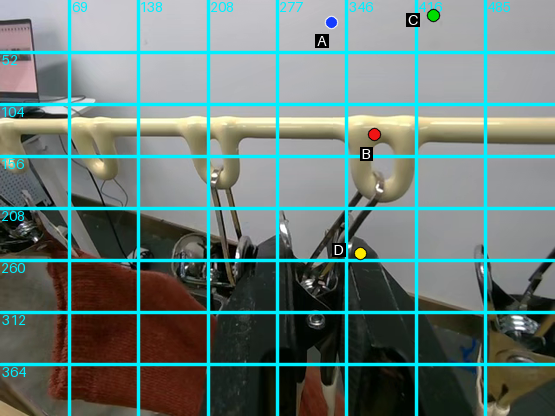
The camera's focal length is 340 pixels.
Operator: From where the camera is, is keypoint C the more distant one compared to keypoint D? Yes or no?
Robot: yes
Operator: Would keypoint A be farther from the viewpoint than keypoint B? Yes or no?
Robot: yes
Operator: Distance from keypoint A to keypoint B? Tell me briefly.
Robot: The estimated distance from keypoint A to keypoint B is 73 cm.
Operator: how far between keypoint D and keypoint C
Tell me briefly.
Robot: Taking depth into account, keypoint D and keypoint C are 71 cm apart.
